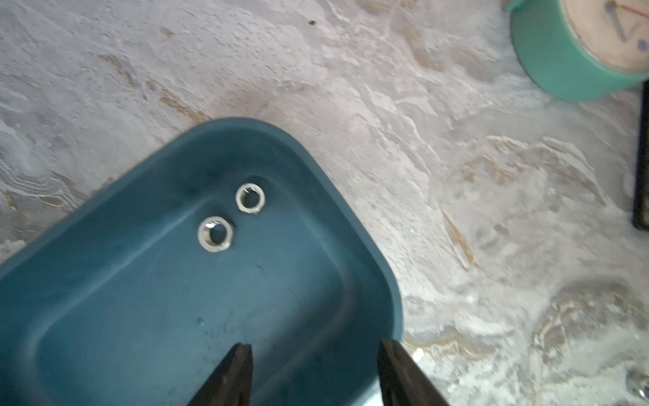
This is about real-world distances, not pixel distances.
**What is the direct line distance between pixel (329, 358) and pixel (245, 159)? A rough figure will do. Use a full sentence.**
Pixel (329, 358) and pixel (245, 159) sit about 14cm from each other.

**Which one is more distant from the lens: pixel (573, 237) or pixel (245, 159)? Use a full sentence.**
Of pixel (573, 237) and pixel (245, 159), the one sitting further away is pixel (573, 237).

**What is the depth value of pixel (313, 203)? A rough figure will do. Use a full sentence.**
The depth of pixel (313, 203) is 18cm.

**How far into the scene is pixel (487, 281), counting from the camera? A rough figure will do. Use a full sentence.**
Pixel (487, 281) lies at roughly 22cm from the camera.

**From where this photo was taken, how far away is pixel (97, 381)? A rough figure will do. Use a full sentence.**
Measured from the camera, pixel (97, 381) is 17cm away.

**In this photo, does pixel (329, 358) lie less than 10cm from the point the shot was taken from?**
no

